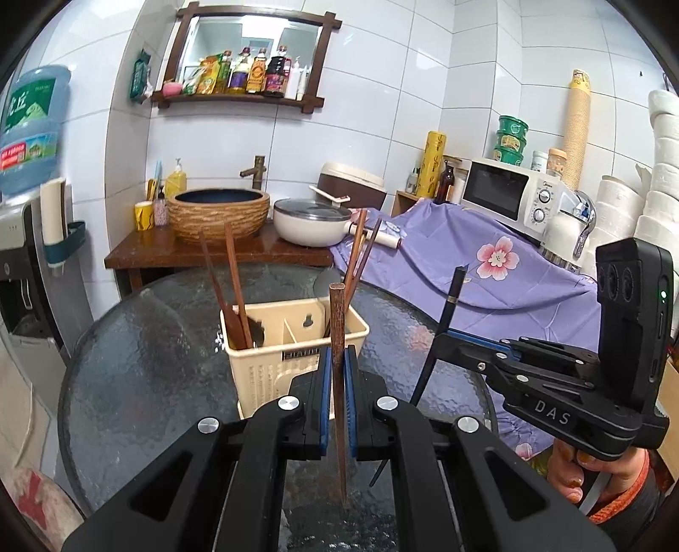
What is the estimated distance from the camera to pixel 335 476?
0.815 ft

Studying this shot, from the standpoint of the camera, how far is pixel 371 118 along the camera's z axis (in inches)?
43.36

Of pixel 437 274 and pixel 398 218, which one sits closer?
pixel 437 274

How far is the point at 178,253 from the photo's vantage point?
27.21 inches

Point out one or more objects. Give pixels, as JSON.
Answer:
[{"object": "grainy brown wooden chopstick", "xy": [338, 323]}]

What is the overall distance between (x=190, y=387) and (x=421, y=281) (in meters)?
0.741

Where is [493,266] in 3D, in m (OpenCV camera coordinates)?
(0.525, -0.067, 0.777)

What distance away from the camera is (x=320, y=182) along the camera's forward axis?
3.472 ft

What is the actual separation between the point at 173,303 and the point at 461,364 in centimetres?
54.9

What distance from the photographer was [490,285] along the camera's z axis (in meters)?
0.753

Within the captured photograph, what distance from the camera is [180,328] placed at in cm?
42.3

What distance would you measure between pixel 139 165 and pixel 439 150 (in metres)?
1.388

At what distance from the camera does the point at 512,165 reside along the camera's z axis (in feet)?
2.518

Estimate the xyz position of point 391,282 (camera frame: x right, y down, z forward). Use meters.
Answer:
(0.173, -0.011, 0.861)

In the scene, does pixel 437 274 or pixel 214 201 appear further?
pixel 214 201

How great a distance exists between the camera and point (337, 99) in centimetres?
100.5

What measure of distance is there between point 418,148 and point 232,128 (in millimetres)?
971

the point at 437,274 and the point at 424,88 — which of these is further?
the point at 424,88
